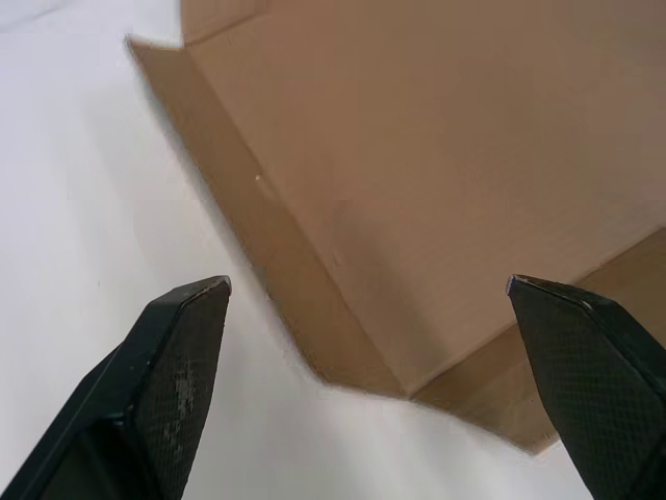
**Need to know if pixel [344, 427] is further from the camera than pixel [96, 285]. Yes or no?**
no

**Which is farther out, pixel [124, 349] or pixel [264, 16]?**
That's pixel [264, 16].

**Depth-wise, which is further back, pixel [614, 258] or pixel [566, 358]?**
It would be pixel [614, 258].

**i need the depth for pixel [139, 227]**
Somewhere near 20 cm.

